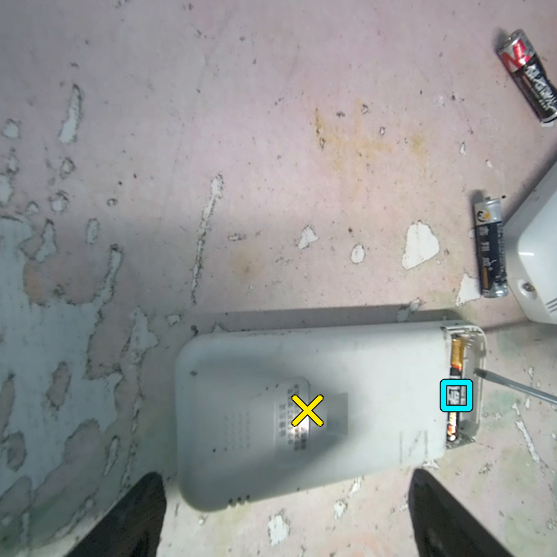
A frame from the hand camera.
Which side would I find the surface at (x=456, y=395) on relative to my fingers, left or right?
Right

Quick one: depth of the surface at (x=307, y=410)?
108 millimetres

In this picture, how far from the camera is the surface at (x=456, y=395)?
136 millimetres

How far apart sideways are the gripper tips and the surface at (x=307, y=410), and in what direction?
Right 9 millimetres

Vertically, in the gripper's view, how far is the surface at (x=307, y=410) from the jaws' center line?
Up 9 millimetres

